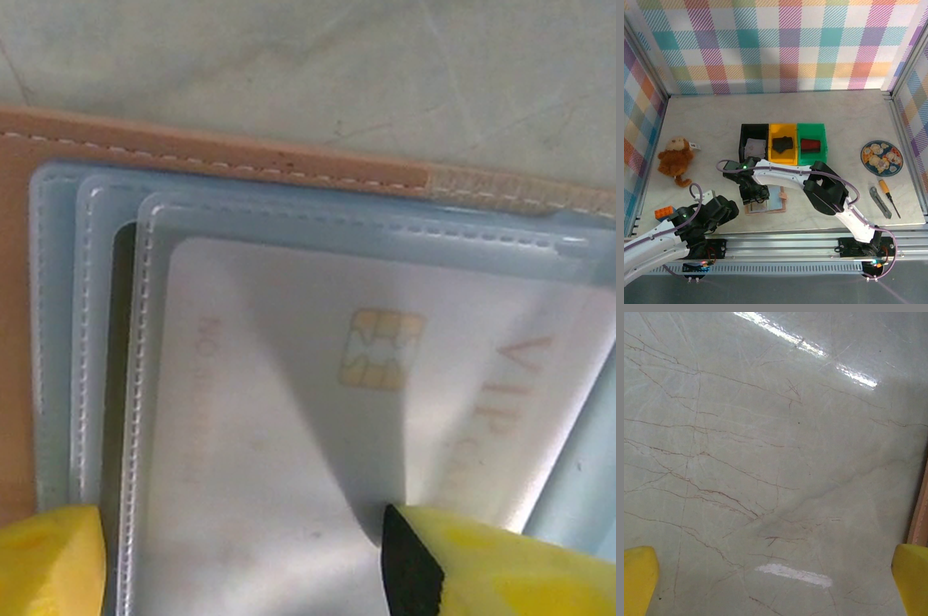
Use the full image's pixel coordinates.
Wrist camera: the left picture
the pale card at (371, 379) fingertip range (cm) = 3.0
